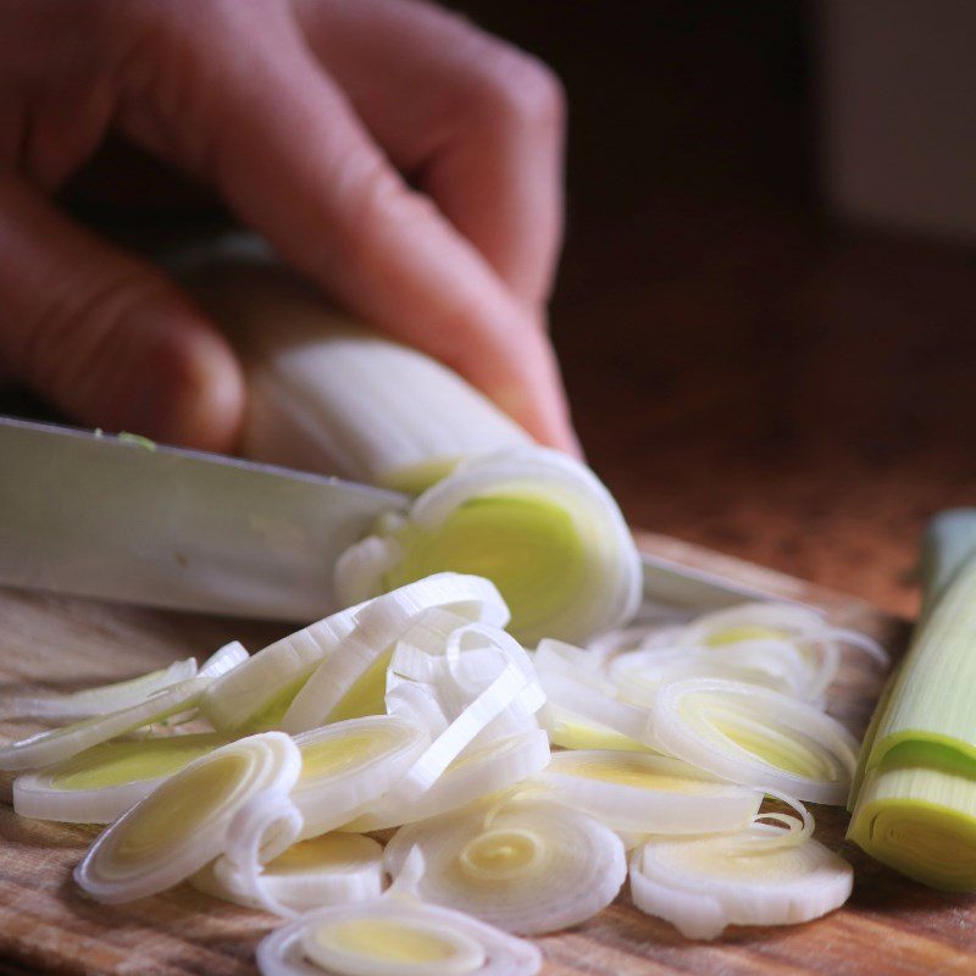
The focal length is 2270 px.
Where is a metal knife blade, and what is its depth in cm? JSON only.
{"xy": [694, 587], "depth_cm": 29.6}
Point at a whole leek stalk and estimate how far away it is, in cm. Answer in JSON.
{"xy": [422, 454], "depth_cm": 28.9}
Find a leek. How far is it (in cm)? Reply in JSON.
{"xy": [514, 543], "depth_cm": 28.3}
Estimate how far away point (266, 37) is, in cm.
32.0
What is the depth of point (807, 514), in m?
0.36
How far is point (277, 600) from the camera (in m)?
0.29
